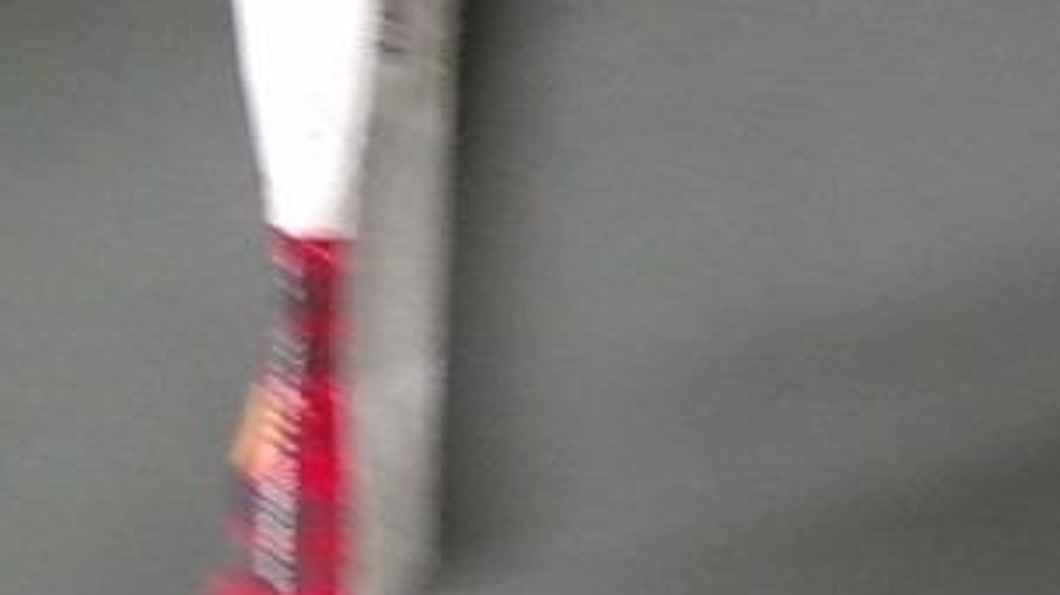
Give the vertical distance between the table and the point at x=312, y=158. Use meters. about 0.101 meters
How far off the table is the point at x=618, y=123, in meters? about 0.000 meters
